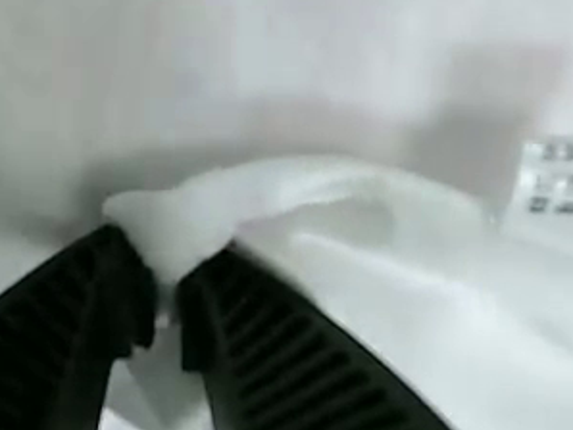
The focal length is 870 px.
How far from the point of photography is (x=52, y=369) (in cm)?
10.2

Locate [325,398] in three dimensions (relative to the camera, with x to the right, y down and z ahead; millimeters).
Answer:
(4, 21, 101)

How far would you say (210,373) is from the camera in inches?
4.48

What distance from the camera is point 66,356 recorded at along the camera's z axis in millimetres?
104

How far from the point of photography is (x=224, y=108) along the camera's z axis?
0.126 m

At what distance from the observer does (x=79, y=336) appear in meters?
0.107

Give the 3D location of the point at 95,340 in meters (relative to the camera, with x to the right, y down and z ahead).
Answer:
(-0.025, 0.016, 0.113)

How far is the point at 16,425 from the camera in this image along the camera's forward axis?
93 millimetres

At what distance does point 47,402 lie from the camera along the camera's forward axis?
0.319 feet

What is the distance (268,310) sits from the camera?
11.5 cm

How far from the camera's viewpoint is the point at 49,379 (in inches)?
3.94
